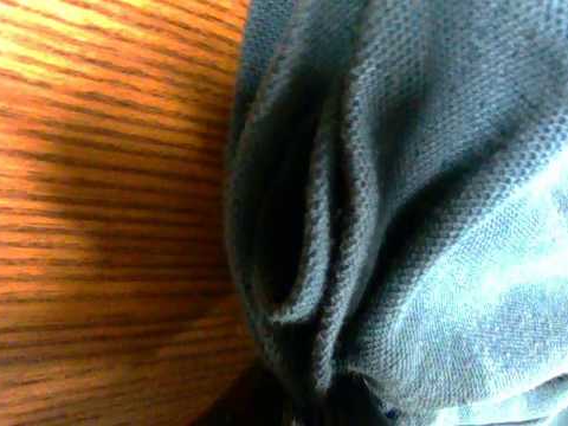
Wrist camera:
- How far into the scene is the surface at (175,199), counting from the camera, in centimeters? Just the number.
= 7.1
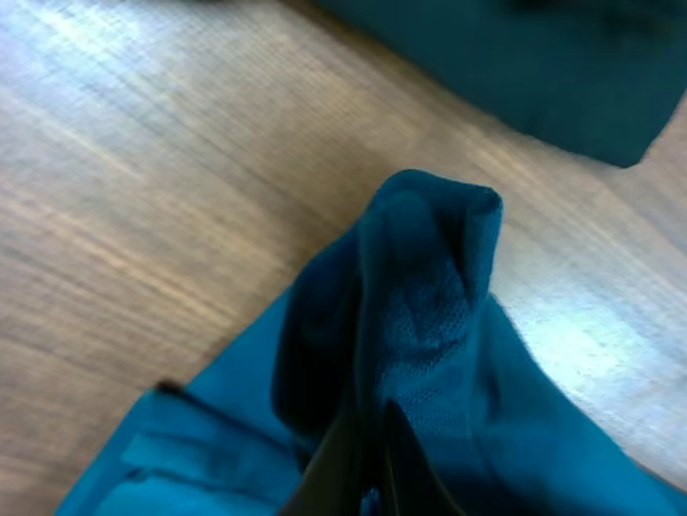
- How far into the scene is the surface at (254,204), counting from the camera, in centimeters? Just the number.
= 15.8
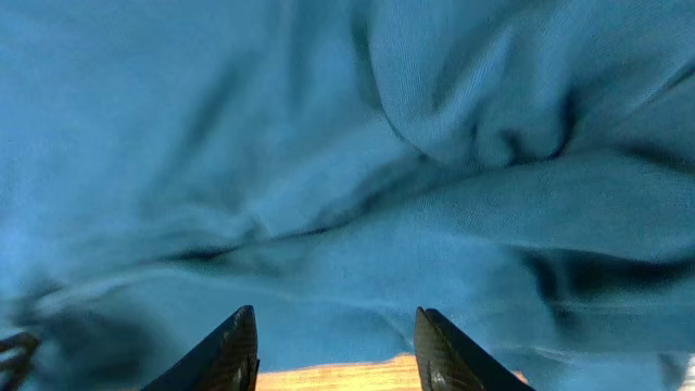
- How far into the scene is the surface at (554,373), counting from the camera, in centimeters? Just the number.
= 19.0
